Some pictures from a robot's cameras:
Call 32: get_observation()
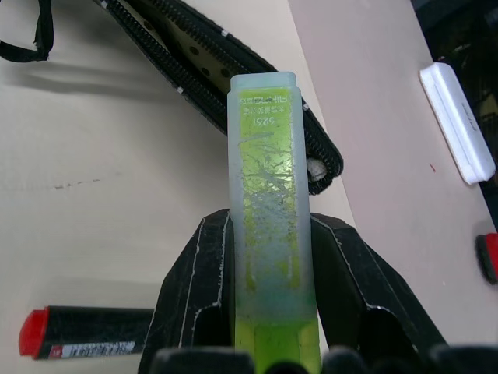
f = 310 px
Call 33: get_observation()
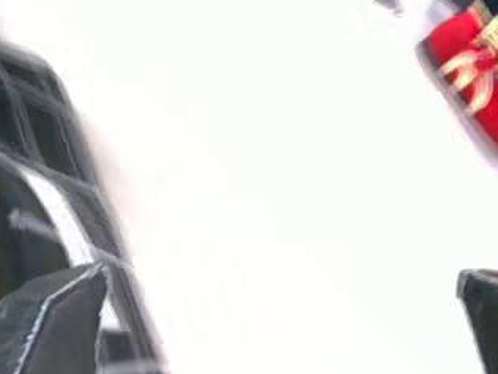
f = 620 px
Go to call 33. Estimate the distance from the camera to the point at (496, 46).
Around 0.737 m
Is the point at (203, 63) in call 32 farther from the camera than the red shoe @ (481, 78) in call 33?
Nope
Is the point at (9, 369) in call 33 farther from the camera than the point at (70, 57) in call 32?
Nope
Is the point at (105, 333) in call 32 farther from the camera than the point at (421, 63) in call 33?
Nope
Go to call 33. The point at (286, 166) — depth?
Around 0.412 m
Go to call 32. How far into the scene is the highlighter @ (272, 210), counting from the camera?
Around 0.088 m
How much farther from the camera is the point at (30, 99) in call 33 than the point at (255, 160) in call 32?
0.155 m
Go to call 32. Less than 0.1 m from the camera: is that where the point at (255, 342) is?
Yep
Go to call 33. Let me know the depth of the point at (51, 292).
Around 0.082 m
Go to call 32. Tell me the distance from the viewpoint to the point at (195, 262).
Around 0.067 m
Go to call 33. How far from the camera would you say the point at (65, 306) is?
Around 0.080 m
